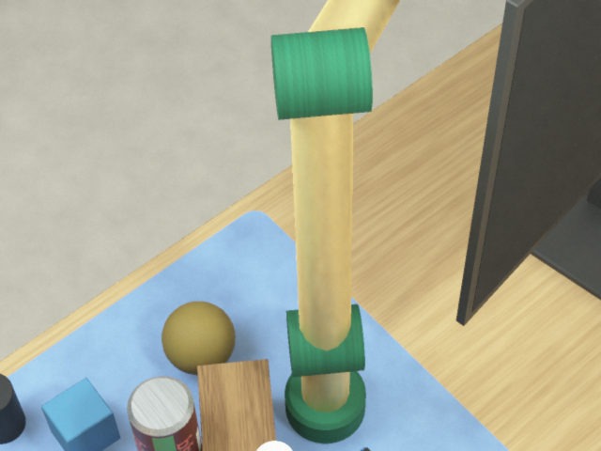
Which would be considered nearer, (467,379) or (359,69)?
(359,69)

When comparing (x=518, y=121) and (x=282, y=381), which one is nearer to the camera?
(x=518, y=121)

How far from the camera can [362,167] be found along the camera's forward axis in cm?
133.2

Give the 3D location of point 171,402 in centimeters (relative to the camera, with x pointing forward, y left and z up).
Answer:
(103.4, 10.2, -14.0)

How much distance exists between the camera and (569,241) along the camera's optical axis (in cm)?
126.4

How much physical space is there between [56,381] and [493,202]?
0.477 m

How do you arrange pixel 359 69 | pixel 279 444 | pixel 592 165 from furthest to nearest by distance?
pixel 592 165
pixel 279 444
pixel 359 69

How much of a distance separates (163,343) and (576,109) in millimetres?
429

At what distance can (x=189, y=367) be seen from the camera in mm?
1161

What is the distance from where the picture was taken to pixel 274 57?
80.8cm

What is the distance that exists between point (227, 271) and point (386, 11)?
453 millimetres

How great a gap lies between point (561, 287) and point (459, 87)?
0.859ft

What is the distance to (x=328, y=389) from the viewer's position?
1.101 meters

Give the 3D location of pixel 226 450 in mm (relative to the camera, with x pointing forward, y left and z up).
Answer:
(1072, 60, -184)

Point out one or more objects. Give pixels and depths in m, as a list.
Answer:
- block (81, 419): 1.117 m

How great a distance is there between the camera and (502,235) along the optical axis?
0.992m

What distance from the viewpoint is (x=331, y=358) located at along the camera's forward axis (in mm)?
1051

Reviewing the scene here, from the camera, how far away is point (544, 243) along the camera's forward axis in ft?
4.143
